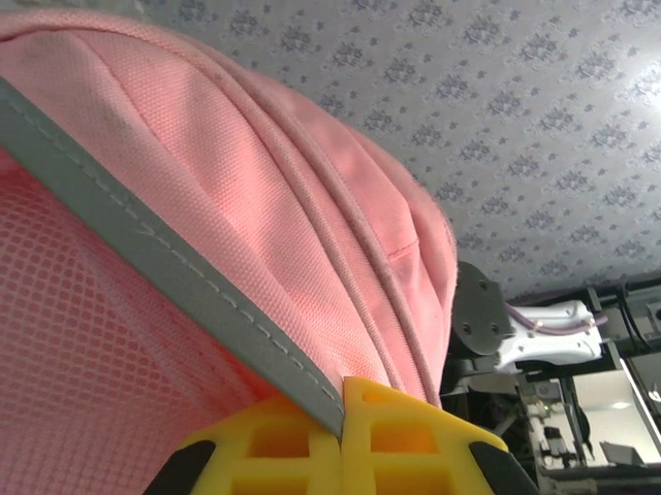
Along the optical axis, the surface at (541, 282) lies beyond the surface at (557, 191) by 0.11 m.
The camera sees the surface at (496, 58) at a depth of 0.61 m.
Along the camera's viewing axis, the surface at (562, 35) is 0.58 m out.
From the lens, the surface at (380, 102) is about 0.68 m away.
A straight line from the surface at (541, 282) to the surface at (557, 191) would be 0.21 m long.
